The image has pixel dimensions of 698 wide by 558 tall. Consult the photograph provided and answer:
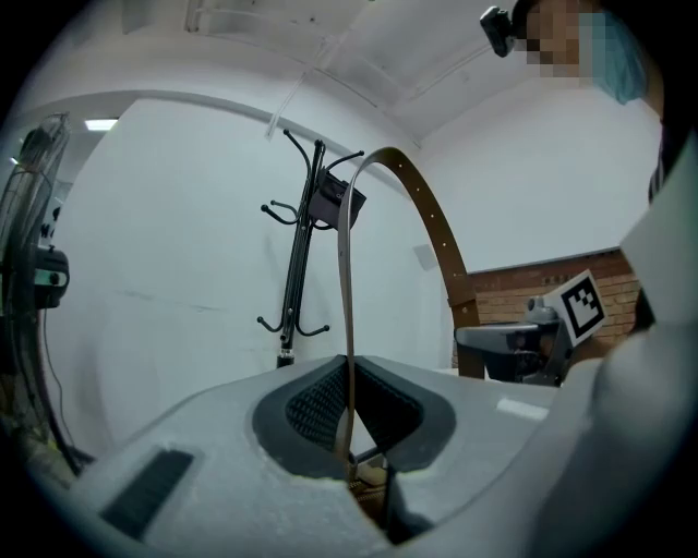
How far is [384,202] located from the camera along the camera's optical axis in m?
1.203

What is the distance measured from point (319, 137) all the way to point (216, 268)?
101.4 centimetres

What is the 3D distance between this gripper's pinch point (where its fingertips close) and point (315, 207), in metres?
0.423

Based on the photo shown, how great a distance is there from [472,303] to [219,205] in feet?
3.000

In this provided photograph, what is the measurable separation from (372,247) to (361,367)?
1001 mm

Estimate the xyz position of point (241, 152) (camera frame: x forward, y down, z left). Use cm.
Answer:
(64.9, -65.5, 56.5)

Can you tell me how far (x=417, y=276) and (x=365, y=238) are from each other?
57.3 cm

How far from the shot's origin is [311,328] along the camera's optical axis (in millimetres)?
758

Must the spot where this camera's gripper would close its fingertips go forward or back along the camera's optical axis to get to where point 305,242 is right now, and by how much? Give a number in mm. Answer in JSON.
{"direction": "forward", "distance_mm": 381}

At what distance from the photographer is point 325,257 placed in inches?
33.61

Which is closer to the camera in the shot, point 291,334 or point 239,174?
point 291,334

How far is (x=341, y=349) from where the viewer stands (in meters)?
0.830

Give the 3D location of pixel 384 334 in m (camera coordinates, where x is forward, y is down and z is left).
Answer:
(1.007, 0.370, -0.225)

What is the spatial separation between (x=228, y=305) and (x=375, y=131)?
1.762 metres

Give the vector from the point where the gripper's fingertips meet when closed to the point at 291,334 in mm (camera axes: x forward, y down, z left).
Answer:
(329, 111, 171)

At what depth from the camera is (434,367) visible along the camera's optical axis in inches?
48.91

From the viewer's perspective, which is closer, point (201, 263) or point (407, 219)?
point (201, 263)

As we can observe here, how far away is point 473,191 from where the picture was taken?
111.6 cm

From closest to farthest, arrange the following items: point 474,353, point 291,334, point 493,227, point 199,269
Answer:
point 474,353, point 291,334, point 199,269, point 493,227

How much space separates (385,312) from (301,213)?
79.9cm

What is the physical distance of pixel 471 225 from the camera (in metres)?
1.116

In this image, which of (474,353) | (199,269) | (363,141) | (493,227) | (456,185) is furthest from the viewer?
(456,185)

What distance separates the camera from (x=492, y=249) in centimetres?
97.5

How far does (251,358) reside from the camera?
1.936 ft

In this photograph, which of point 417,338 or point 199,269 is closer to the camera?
point 199,269

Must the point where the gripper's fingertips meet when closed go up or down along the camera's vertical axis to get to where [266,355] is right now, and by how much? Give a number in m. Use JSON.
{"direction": "down", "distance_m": 0.291}

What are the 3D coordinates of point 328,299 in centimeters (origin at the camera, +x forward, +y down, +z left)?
(83.2, 11.7, 10.5)
